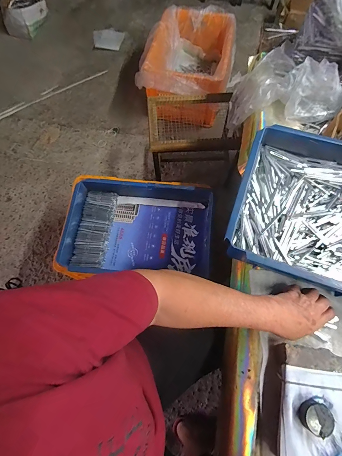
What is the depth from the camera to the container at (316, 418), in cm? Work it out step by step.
Edge pixels: (305, 400), (330, 435)
Actual span across the view ≈ 6.0 cm
Apparent span = √((330 - 305)² + (435 - 400)²) = 43 px
Focal length ≈ 250 px
Distance from the camera = focal length · actual span / apparent span = 250 · 6.0 / 43 = 34.9 cm
